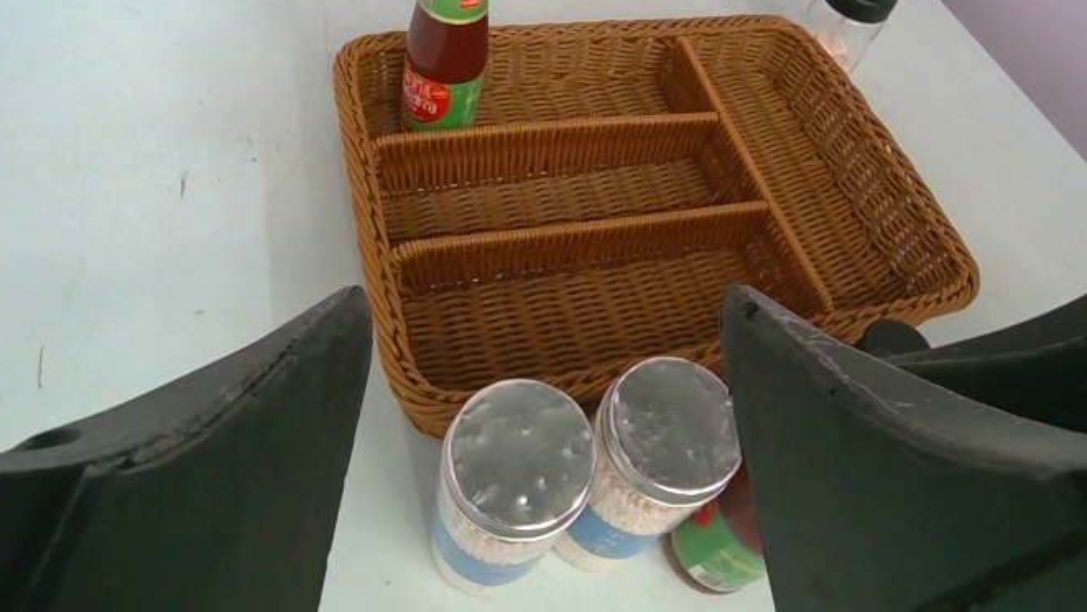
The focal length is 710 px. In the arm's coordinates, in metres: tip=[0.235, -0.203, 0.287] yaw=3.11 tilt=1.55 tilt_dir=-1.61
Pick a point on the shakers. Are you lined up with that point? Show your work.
Shakers: pixel (517, 477)
Going straight down, the gripper lands at: (478, 493)
Offset right in the picture ≈ 0.013 m
Offset up in the picture ≈ 0.005 m
Picture right, in the arm's axes = (cos(yaw), sin(yaw)) = (cos(3.11), sin(3.11)) = (-1.000, 0.032)
Picture up, in the arm's axes = (-sin(yaw), cos(yaw)) = (-0.032, -1.000)
Move = offset right · picture right + offset up · picture up = 0.013 · (-1.000, 0.032) + 0.005 · (-0.032, -1.000) = (-0.013, -0.005) m
Target = tip + move = (0.235, -0.203) + (-0.013, -0.005) = (0.222, -0.208) m
Length of the move = √((-0.013)² + (-0.005)²) = 0.014 m
Lined up (within 0.02 m)? 0.014 < 0.02, so yes
